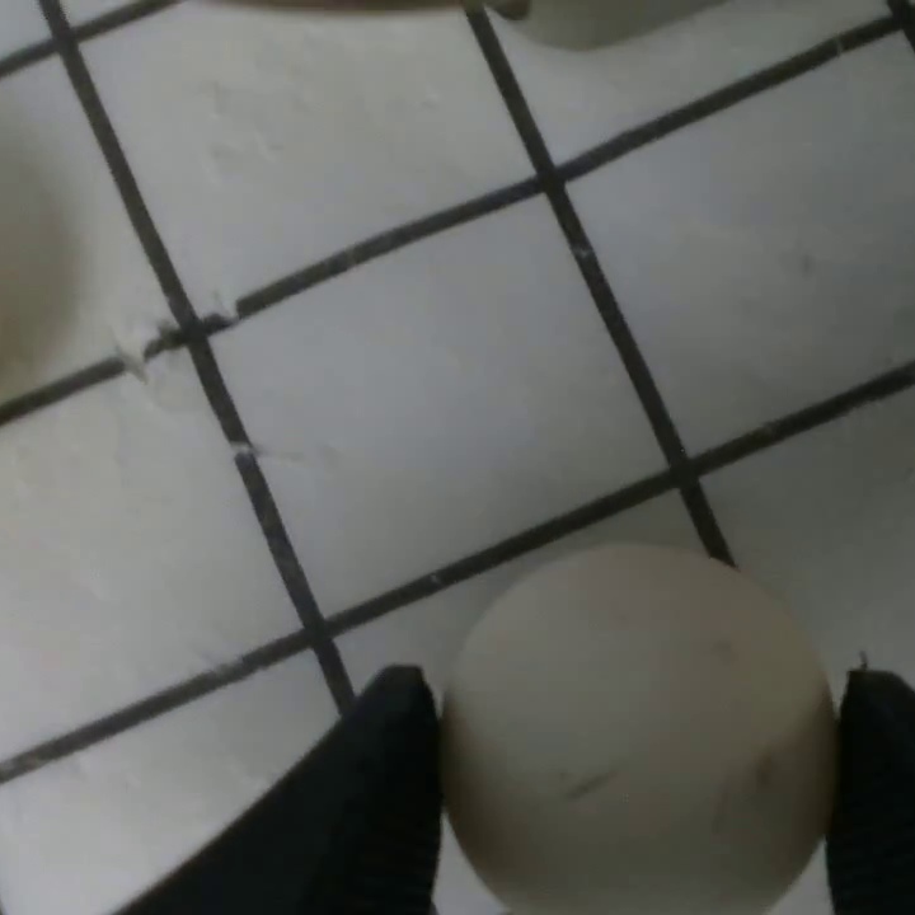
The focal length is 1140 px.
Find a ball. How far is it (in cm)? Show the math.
Pixel: (639, 728)
Edges: (442, 730), (835, 730)
Apparent size = 835 − 442 = 393 px
Real size ≈ 3.8 cm
Distance = focal length × real size ÷ apparent size = 1140 × 3.8 ÷ 393 = 11.0 cm
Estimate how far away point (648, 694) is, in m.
0.10
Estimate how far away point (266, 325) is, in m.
0.14
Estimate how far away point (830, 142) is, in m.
0.14
